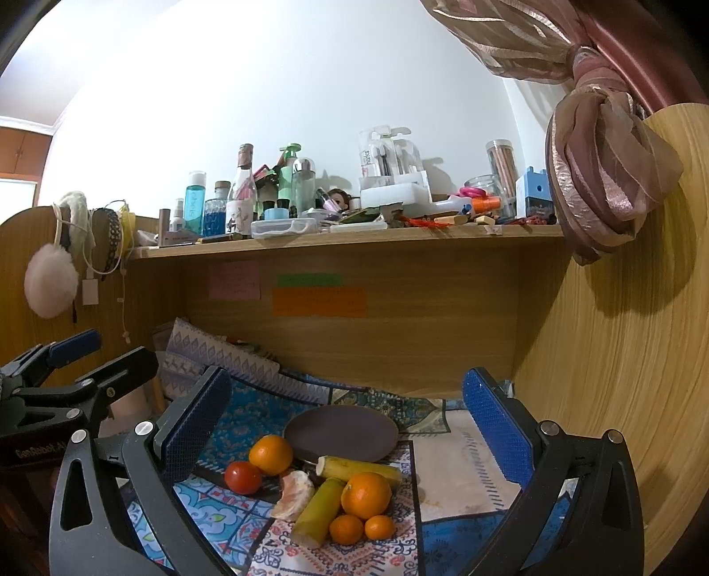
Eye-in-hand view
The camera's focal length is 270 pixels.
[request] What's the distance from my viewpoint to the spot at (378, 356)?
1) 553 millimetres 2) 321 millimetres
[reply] 1
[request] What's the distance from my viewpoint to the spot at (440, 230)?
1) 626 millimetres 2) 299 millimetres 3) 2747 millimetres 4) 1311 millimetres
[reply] 2
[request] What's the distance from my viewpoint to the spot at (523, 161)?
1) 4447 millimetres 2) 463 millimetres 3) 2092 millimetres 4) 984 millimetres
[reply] 2
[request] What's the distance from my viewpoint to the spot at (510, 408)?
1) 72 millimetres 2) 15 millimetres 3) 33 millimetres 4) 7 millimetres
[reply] 1
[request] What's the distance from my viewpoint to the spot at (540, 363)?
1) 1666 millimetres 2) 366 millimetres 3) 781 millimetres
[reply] 2
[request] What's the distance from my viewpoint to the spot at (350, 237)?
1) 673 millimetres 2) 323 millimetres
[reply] 2
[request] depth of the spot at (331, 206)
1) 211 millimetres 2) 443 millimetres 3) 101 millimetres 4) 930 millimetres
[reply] 2
